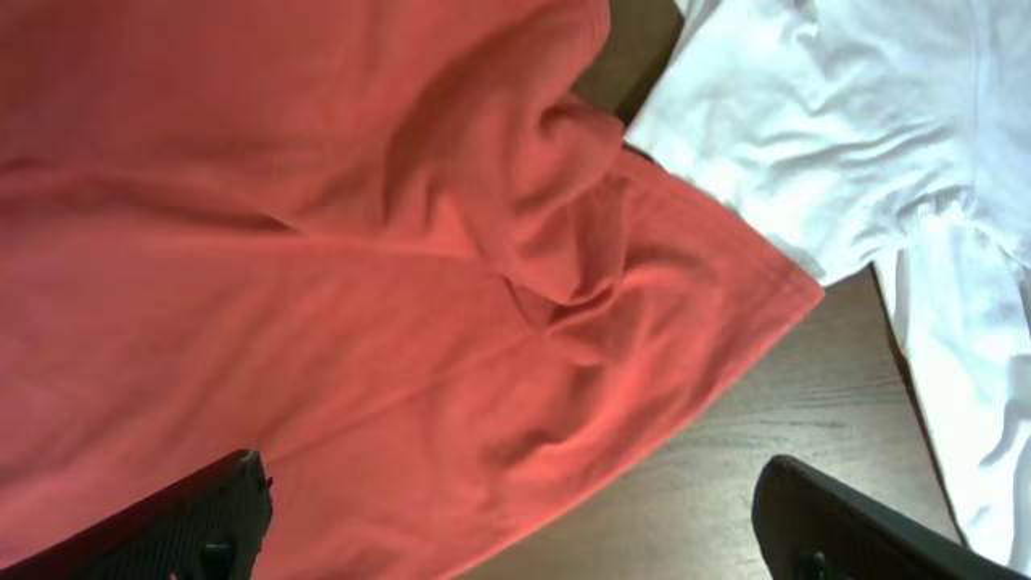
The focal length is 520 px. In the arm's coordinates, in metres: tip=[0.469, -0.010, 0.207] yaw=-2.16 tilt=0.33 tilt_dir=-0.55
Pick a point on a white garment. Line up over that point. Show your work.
White garment: at (838, 131)
Where the gripper would land: (517, 313)
Offset right in the image ≈ 0.173 m
Offset up in the image ≈ 0.103 m
Image right, in the arm's axes = (cos(yaw), sin(yaw)) = (cos(-2.16), sin(-2.16)) = (-0.556, -0.831)
Image up, in the arm's axes = (-sin(yaw), cos(yaw)) = (0.831, -0.556)
Move = offset right × image right + offset up × image up = 0.173 × (-0.556, -0.831) + 0.103 × (0.831, -0.556) = (-0.011, -0.201) m
Goal = tip + move = (0.469, -0.010) + (-0.011, -0.201) = (0.458, -0.211) m
Length of the move = √((-0.011)² + (-0.201)²) = 0.201 m
Lined up to begin with (within 0.02 m)? 0.201 ≥ 0.02, so no
